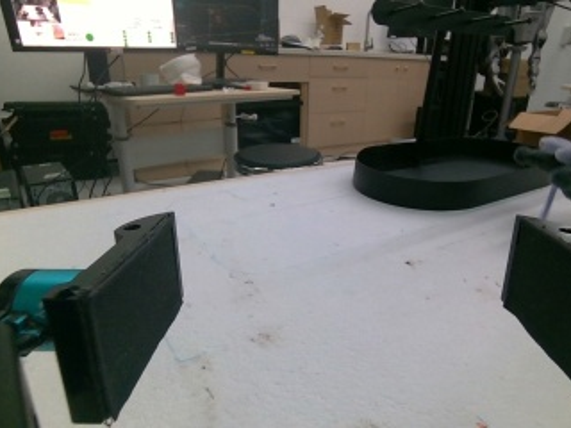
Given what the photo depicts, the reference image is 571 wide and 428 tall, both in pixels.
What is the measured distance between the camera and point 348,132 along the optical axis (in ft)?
10.198

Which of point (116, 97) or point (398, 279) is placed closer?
point (398, 279)

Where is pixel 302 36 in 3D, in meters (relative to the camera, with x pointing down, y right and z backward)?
(-1.409, 0.137, -3.060)

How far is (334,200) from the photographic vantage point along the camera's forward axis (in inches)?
15.65

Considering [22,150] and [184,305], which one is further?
[22,150]

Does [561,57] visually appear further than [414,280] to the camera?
Yes

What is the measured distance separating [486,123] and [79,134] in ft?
10.697

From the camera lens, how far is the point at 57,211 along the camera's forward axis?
36.7 cm

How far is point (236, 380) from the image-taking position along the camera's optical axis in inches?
6.96

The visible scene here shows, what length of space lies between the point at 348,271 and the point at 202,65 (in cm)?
199.1

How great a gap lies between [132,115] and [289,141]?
3.820 feet

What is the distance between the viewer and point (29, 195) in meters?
1.453

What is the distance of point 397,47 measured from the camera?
3323 millimetres

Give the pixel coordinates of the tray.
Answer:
(452, 175)

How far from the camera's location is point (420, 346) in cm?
19.6

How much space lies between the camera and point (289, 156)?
4.469 ft

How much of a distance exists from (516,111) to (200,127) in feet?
9.697

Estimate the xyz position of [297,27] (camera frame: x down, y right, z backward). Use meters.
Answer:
(-1.459, 0.093, -3.016)
